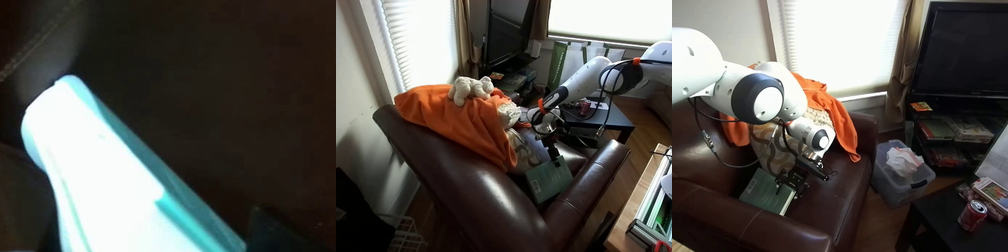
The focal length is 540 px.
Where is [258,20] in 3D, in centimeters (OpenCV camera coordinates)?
(3.5, -4.2, 22.9)

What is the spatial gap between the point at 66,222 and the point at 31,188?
7.8cm

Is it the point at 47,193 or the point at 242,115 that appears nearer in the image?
the point at 47,193

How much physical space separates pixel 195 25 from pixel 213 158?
0.286 feet

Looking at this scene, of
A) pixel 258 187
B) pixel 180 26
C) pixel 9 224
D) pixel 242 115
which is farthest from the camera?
pixel 258 187

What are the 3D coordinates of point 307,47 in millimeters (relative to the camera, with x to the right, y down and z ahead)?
(56, -32, 243)

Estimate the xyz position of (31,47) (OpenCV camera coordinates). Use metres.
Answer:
(-0.058, -0.034, 0.225)

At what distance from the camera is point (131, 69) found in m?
0.240

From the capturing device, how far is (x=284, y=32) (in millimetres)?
236

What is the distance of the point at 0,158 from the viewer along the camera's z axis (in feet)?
0.706

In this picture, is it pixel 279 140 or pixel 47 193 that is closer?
pixel 47 193

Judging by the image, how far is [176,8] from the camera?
0.220 metres

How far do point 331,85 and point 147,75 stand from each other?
82mm

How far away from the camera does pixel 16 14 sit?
21.2cm

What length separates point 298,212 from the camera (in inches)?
13.11

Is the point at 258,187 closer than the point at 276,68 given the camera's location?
No

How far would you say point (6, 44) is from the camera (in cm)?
22.2

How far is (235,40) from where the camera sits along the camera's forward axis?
0.235 meters

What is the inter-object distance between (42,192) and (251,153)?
0.117 metres

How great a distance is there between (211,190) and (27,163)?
116mm

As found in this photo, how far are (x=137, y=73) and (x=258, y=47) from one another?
0.051 m

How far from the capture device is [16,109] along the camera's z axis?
9.73 inches

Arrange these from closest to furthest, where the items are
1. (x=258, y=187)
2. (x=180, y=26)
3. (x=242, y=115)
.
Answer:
(x=180, y=26) < (x=242, y=115) < (x=258, y=187)
